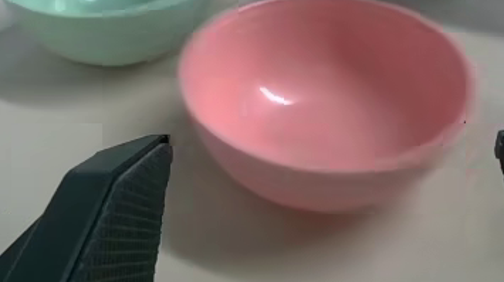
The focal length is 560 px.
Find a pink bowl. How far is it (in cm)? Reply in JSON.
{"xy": [320, 94], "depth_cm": 29.8}
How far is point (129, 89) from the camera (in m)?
0.307
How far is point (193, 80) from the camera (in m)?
0.256
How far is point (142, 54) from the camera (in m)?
0.316
